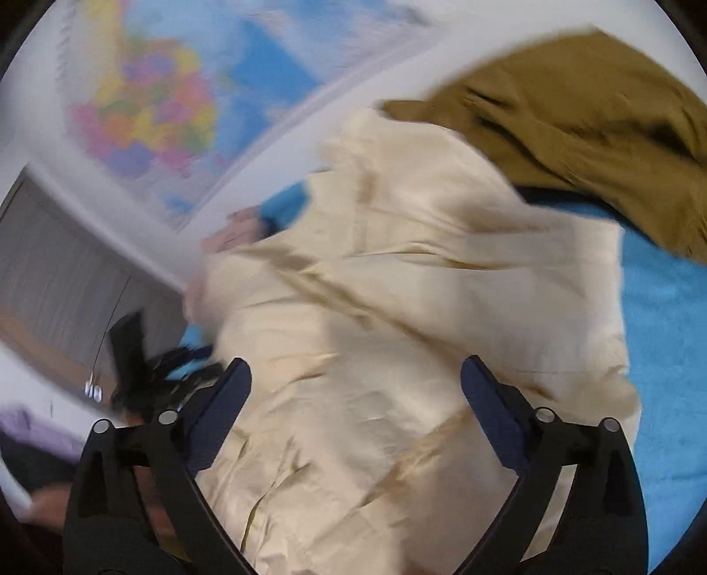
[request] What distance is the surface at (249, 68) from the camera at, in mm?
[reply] 242
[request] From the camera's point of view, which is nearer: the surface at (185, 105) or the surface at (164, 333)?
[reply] surface at (185, 105)
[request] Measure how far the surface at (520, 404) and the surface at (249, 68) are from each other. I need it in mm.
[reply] 398
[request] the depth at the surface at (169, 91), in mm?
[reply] 279
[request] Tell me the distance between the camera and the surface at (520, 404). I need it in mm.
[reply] 64
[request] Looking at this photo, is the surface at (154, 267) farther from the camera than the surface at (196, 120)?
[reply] yes
